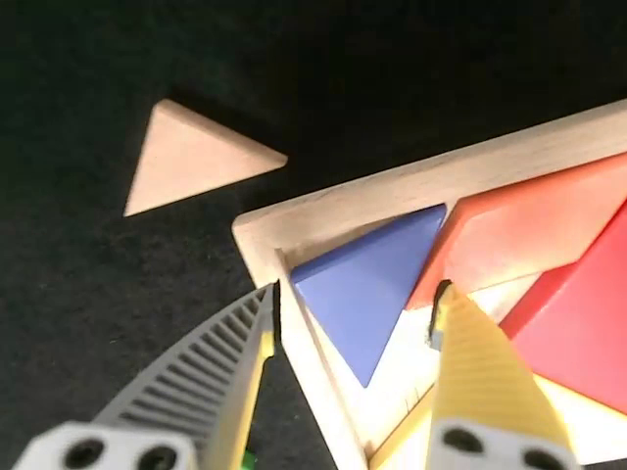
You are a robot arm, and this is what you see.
Operator: Using depth, how far is the square wooden tray at (392,187) from the pale tan triangle at (187,158)?
Robot: Roughly 52 mm
Operator: How far from the camera would you say the spot at (279,411) is?
Robot: Roughly 156 mm
Operator: What's the 3D distance the dark blue triangle at (367,288) to the spot at (186,306)?
Robot: Roughly 57 mm
Operator: Measure the straight-line distance from the spot at (496,153) to the spot at (80,118).
Robot: Roughly 105 mm
Operator: I want the one farther from the camera, the pale tan triangle at (187,158) or the spot at (402,450).
Robot: The spot at (402,450)
Operator: Work out how far the square wooden tray at (392,187) is from the camera's viewpoint.
Robot: Roughly 113 mm
Operator: What depth does the camera see the dark blue triangle at (367,288) at?
Robot: Roughly 127 mm
Operator: Which one's further back, the spot at (186,306) or the spot at (80,118)?
Robot: The spot at (186,306)
